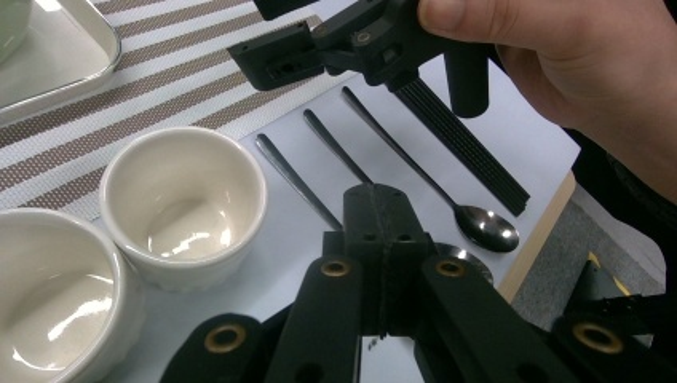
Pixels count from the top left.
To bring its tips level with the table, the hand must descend 0.113 meters.
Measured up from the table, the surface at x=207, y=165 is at 0.048 meters.
